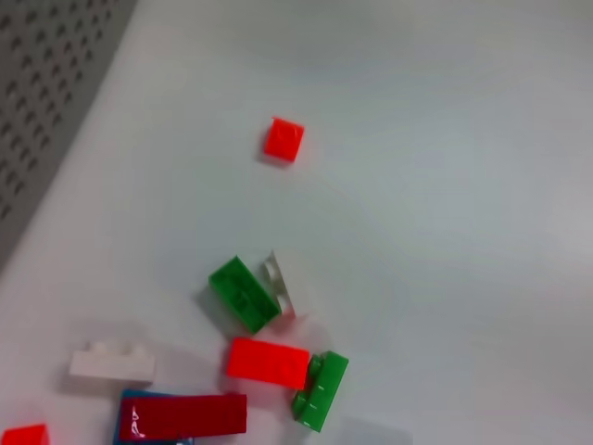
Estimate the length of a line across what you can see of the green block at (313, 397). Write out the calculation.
True span ~ 3.1 cm
Edges: (303, 424), (332, 352)
Span in the image = sqrt((332 - 303)**2 + (424 - 352)**2) = 78 px
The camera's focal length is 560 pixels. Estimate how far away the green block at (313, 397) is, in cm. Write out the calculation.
Depth = focal length * true span / span in the image = 560 * 3.1 / 78 = 22.3 cm
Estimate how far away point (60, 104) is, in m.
0.219
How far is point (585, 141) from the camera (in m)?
0.301
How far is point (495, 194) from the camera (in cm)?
28.5
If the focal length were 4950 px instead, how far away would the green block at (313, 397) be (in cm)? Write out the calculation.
Depth = focal length * true span / span in the image = 4950 * 3.1 / 78 = 196.7 cm
